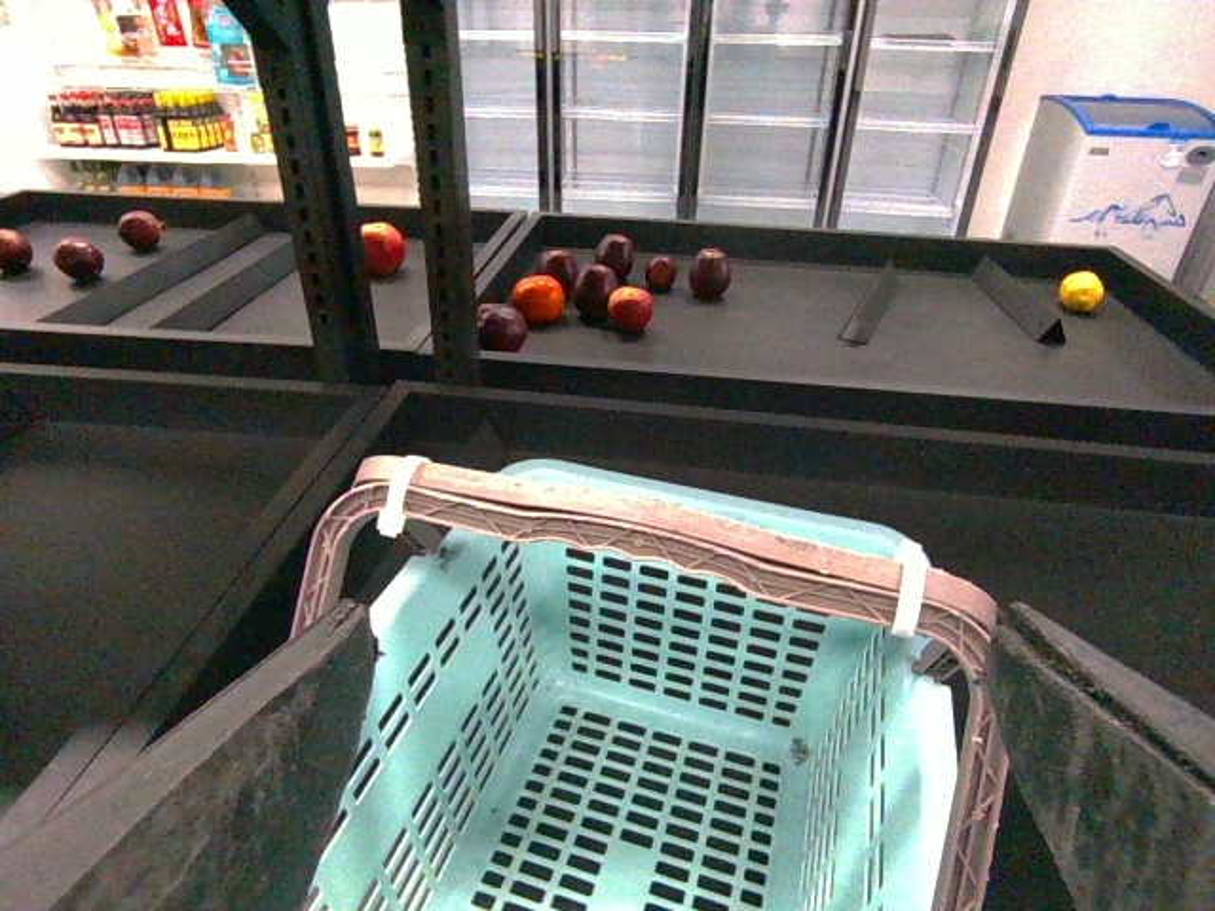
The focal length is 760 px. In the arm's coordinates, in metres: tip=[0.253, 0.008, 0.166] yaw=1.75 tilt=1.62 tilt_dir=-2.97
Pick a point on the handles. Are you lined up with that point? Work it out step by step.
Handles: at (665, 541)
Going straight down, the gripper lands: below the image
Error right in the image ≈ 0.017 m
Error up in the image ≈ 0.167 m
Image right, in the arm's axes = (cos(yaw), sin(yaw)) = (cos(1.75), sin(1.75)) = (-0.178, 0.984)
Image up, in the arm's axes = (-sin(yaw), cos(yaw)) = (-0.984, -0.178)
Move = error right * image right + error up * image up = 0.017 * (-0.178, 0.984) + 0.167 * (-0.984, -0.178) = (-0.167, -0.013) m
Target = tip + move = (0.253, 0.008) + (-0.167, -0.013) = (0.086, -0.005) m
Length of the move = sqrt((-0.167)^2 + (-0.013)^2) = 0.168 m
Lined up (within 0.02 m)? 0.168 >= 0.02, so no
